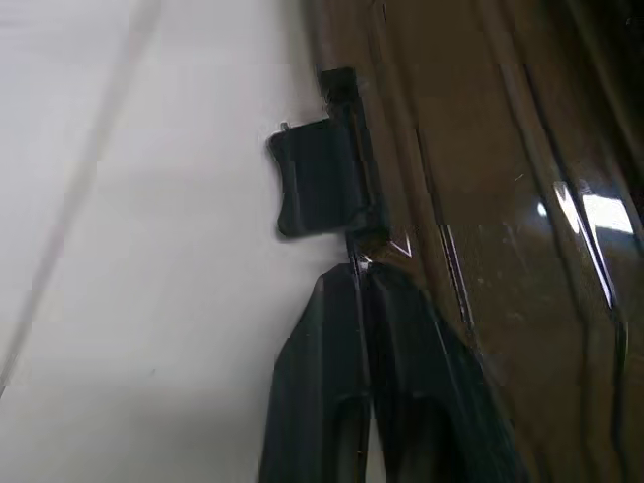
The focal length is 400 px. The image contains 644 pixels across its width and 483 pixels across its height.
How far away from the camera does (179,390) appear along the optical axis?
10.2 cm

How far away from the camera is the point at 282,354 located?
6.8 centimetres

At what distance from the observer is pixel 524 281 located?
9.7 cm

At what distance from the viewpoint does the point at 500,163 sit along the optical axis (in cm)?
10.7

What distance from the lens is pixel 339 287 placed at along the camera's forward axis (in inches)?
3.09

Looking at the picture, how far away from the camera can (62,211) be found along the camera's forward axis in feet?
0.409

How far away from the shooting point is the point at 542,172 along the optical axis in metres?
0.105

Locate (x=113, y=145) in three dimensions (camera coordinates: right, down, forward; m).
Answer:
(-0.068, -0.032, 0.128)

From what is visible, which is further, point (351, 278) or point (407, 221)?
point (407, 221)

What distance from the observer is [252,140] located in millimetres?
118

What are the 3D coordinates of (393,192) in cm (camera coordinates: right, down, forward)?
(1.9, -1.3, 10.6)

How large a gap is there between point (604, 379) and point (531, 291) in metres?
0.024

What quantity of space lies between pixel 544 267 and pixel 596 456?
4.2cm

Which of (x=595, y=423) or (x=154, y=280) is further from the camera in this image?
(x=154, y=280)

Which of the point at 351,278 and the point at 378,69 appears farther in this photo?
the point at 378,69

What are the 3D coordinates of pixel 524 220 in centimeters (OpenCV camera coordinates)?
(5.2, -0.6, 10.2)

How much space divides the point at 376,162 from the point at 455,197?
23 mm

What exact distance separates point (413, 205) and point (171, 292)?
0.231 ft

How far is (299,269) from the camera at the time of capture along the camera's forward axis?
0.346 feet

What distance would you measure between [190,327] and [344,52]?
9.2cm

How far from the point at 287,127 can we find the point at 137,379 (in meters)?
0.082
